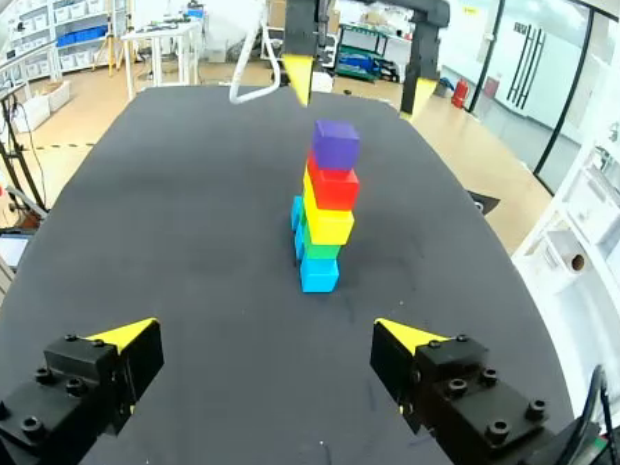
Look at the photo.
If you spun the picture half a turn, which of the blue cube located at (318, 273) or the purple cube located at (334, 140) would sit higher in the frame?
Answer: the blue cube
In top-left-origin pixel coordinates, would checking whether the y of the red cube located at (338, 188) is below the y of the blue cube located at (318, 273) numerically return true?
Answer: yes
